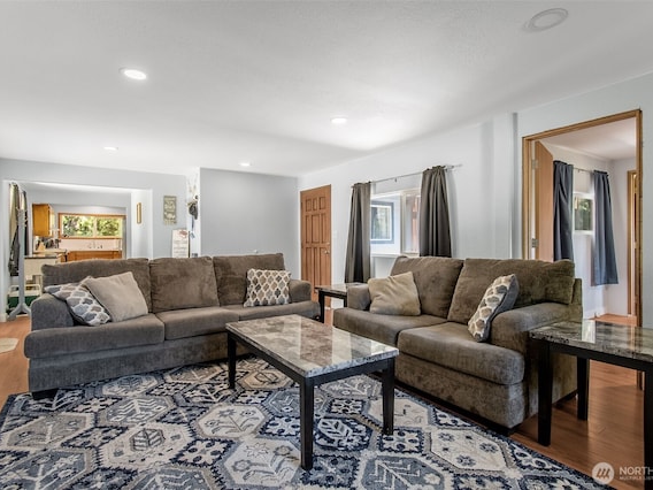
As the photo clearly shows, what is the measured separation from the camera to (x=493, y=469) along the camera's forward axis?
1766mm

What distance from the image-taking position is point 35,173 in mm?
5335

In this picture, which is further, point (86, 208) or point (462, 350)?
point (86, 208)

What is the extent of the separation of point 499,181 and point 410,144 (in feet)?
4.17

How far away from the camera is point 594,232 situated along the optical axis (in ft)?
16.5

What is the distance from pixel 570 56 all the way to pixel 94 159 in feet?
18.4

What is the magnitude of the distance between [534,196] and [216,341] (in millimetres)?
3170

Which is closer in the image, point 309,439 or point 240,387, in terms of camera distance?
point 309,439

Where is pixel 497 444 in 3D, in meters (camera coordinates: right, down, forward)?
(0.90, 1.06, 1.98)

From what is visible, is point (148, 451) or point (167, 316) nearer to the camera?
point (148, 451)

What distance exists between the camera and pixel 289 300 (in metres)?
3.93

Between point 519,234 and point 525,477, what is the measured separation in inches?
91.4

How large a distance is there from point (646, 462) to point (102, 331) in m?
3.27

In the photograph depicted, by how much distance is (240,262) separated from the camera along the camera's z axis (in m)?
4.10

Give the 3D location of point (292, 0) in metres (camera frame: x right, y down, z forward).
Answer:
(-0.16, -1.17, 1.81)

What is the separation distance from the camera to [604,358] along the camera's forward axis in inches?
70.2

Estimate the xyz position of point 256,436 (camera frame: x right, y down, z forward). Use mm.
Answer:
(-384, 1056, 2082)

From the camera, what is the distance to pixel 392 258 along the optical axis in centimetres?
500

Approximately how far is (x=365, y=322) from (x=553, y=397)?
135 centimetres

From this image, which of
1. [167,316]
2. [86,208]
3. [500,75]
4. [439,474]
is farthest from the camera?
[86,208]

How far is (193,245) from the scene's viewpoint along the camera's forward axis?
6.29 m

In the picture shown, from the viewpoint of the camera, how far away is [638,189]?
8.98ft

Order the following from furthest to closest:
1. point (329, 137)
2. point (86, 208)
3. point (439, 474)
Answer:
point (86, 208) > point (329, 137) > point (439, 474)
